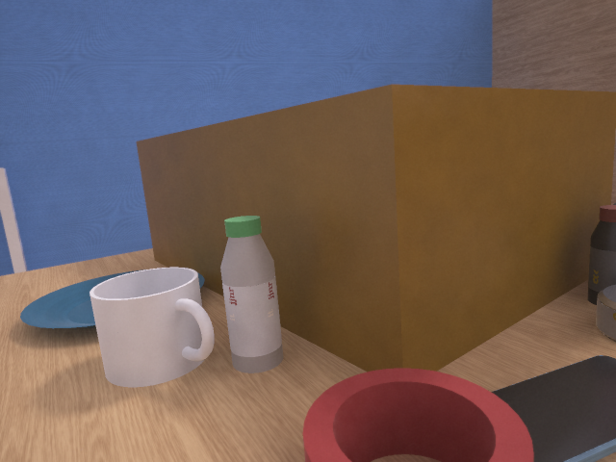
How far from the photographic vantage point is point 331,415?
0.709 feet

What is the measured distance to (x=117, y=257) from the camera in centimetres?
83.9

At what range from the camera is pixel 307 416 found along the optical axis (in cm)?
21.7

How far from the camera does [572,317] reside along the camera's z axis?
41.3 cm

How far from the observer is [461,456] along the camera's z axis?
23.1cm

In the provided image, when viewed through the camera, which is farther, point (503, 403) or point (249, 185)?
point (249, 185)

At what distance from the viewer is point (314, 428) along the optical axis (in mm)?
207

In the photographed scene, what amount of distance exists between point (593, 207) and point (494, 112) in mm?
247

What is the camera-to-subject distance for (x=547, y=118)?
15.87 inches

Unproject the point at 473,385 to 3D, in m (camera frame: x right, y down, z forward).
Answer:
(0.091, 0.086, 0.232)

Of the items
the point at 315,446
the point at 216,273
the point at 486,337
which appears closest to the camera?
the point at 315,446

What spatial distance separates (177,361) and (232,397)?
66mm

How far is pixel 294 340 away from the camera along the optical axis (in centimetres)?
41.2

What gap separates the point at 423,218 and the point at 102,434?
0.898ft

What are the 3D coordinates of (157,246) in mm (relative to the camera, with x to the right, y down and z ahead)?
(-273, 29, 759)

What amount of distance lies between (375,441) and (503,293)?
21.2cm

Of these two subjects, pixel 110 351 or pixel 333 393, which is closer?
pixel 333 393
